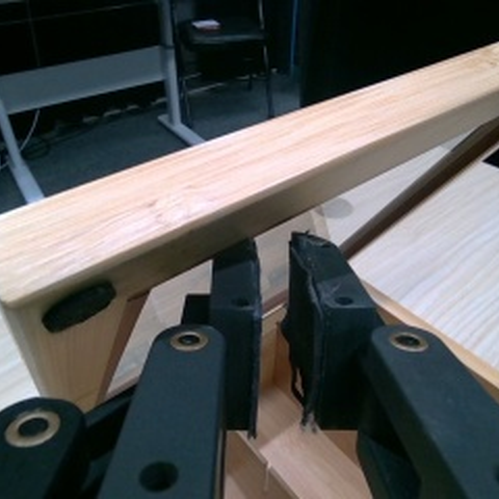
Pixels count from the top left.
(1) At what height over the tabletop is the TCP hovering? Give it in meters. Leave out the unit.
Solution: 0.229
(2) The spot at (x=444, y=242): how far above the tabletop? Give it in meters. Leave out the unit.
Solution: 0.000
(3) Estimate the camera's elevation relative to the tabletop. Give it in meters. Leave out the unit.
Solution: 0.303
